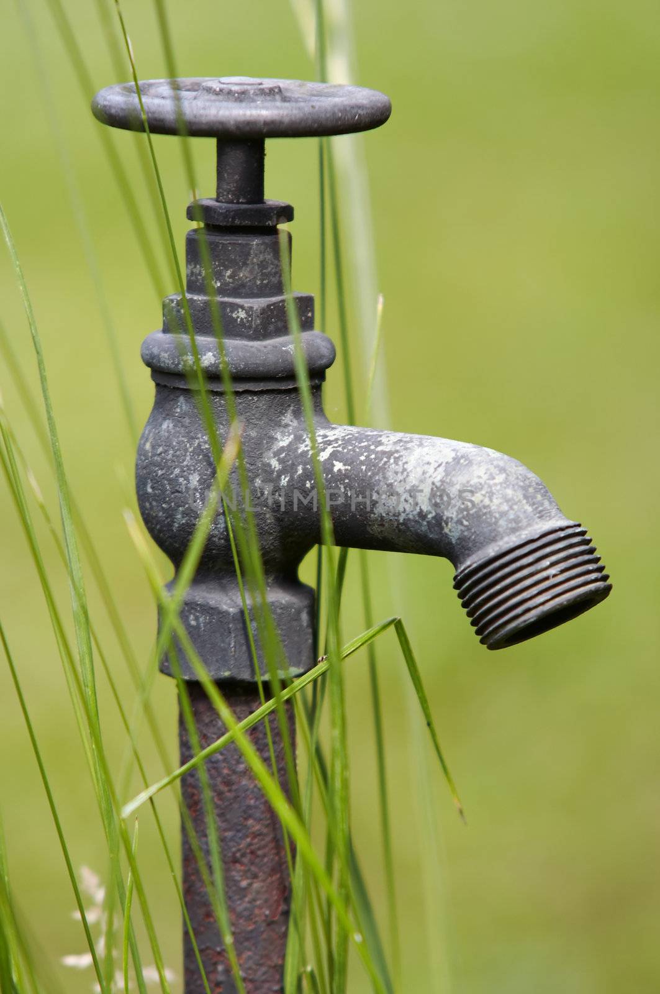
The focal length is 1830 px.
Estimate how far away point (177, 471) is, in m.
0.385
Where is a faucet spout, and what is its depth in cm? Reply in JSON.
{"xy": [464, 525], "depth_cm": 36.2}
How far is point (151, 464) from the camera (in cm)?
39.0
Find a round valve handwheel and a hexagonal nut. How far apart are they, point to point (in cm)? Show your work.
Round valve handwheel: pixel (241, 107), depth ≈ 35.7 cm
Hexagonal nut: pixel (236, 315), depth ≈ 38.3 cm
Gap in the image plane ≈ 3.8 cm
Depth gap = 38.3 − 35.7 = 2.6 cm
Straight-line distance = √(gap in the image plane² + depth gap²) = √(3.8² + 2.6²) = 4.6 cm
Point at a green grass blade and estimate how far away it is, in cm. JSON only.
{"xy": [254, 717], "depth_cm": 34.2}
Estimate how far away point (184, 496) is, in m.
0.385
